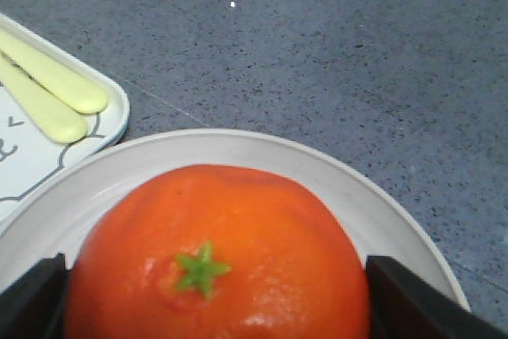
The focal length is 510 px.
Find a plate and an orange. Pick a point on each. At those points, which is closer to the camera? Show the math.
Plate: pixel (52, 222), depth ≈ 22.7 cm
Orange: pixel (218, 314), depth ≈ 8.4 cm
Comparison: 8.4 < 22.7
Closer to the camera: orange
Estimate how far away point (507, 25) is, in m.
0.360
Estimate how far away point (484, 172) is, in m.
0.271
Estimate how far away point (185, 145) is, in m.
0.248
